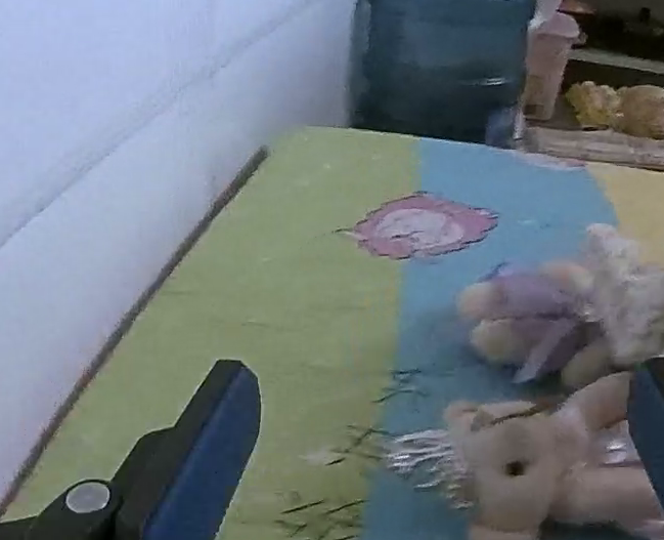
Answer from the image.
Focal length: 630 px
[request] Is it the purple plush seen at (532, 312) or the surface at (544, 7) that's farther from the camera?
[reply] It's the surface at (544, 7).
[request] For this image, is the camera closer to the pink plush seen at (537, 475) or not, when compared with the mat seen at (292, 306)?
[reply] Yes
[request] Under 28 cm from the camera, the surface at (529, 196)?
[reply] No
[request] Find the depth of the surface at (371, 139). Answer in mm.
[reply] I'd estimate 468 mm.
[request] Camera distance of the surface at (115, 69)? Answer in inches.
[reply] I'd estimate 10.1 in.
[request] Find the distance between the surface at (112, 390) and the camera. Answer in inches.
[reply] That's 9.7 in.
